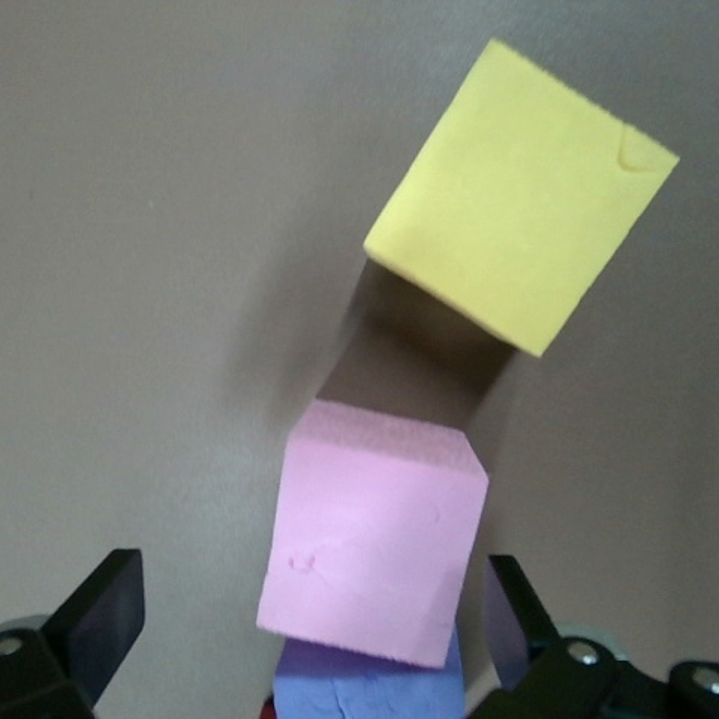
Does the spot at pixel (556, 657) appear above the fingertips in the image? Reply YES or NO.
NO
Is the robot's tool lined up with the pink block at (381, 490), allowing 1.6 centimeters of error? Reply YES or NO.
NO
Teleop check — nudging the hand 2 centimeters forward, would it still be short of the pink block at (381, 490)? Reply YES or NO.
NO
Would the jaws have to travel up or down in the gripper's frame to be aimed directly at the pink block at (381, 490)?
up
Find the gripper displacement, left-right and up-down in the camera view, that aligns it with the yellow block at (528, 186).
right 5.8 centimeters, up 11.1 centimeters
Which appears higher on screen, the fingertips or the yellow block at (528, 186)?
the yellow block at (528, 186)
